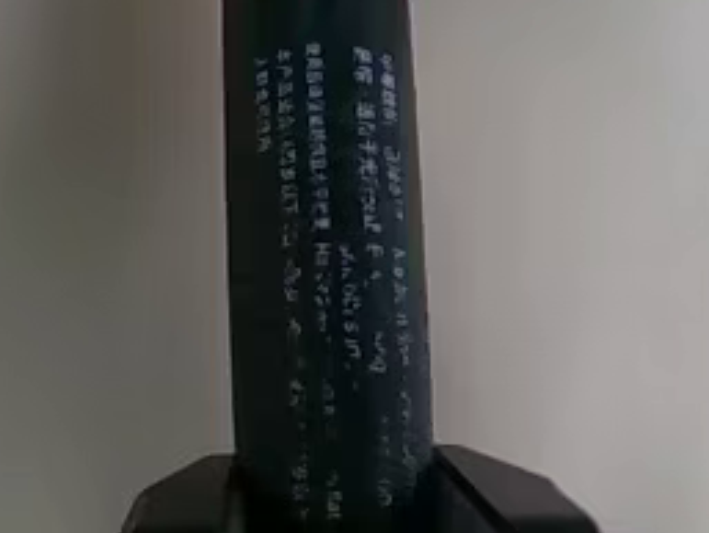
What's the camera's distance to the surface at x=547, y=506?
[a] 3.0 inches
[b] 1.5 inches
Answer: a
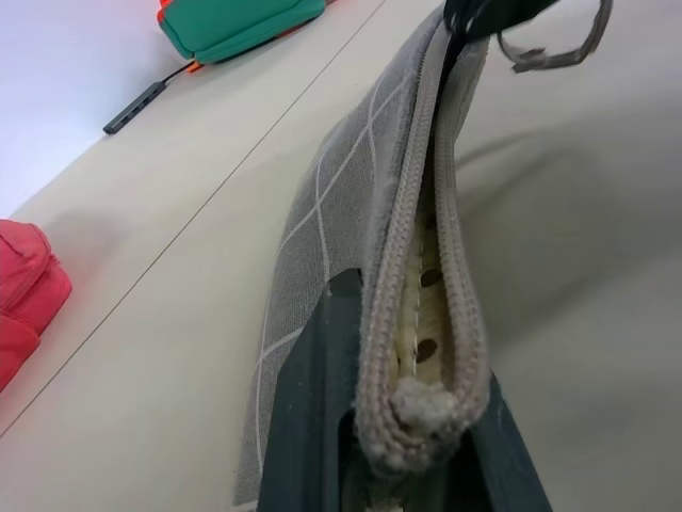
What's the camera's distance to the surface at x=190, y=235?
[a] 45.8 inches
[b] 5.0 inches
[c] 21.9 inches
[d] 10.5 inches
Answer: d
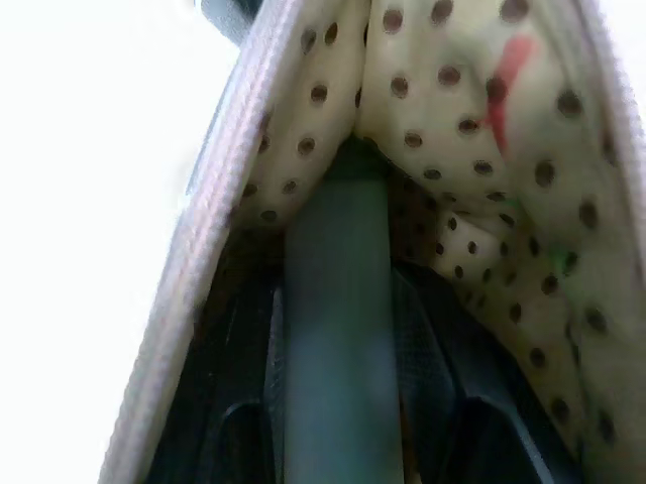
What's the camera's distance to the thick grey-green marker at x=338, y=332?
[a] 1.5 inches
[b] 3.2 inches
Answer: b
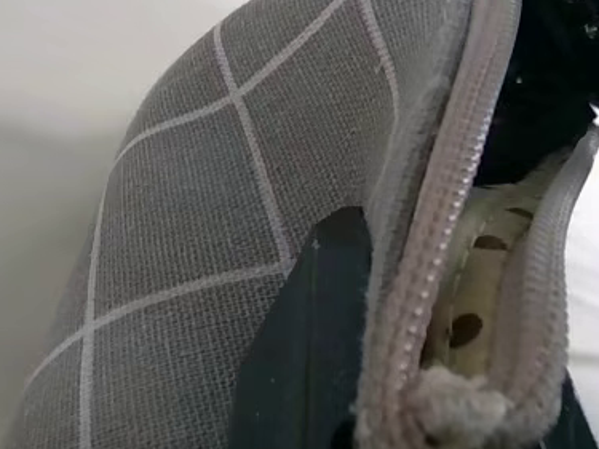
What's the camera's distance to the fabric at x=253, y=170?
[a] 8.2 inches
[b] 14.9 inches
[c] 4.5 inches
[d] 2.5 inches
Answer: c
